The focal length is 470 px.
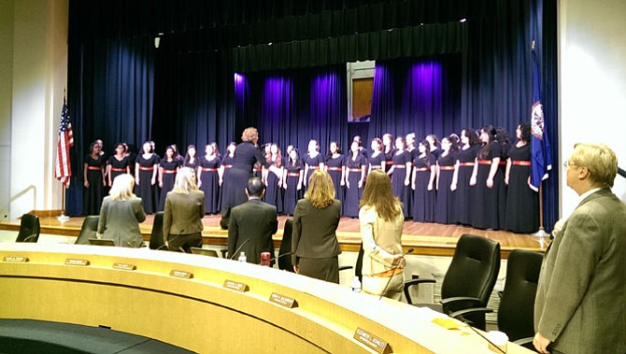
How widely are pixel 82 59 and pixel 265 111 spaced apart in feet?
15.0

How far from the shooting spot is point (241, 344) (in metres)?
1.96

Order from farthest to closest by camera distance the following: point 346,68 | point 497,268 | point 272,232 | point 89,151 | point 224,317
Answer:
point 346,68 → point 89,151 → point 272,232 → point 497,268 → point 224,317

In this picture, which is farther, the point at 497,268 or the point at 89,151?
the point at 89,151

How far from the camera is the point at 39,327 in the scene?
7.72ft

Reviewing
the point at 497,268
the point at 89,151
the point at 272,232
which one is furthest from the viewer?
the point at 89,151

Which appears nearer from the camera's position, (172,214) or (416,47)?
(172,214)

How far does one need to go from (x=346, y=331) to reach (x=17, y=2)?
9.83m

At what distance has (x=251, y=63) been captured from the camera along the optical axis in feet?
39.2

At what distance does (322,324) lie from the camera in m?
1.61

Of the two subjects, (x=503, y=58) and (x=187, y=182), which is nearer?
(x=187, y=182)

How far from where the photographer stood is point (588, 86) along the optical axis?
5.07 metres

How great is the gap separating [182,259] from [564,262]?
181 centimetres

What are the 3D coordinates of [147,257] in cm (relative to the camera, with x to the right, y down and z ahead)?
(-89, 43, 250)

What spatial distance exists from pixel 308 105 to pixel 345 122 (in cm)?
111

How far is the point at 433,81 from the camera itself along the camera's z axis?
1024cm

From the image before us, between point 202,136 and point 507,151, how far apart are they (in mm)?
7492

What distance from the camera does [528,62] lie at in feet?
22.3

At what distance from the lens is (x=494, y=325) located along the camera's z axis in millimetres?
4199

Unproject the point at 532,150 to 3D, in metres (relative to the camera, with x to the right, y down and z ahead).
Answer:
(2.66, -0.32, 5.67)

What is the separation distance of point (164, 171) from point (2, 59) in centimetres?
362

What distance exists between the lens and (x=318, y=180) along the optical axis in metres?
3.54

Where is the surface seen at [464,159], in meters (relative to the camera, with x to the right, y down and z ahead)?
(2.42, -0.28, 7.45)
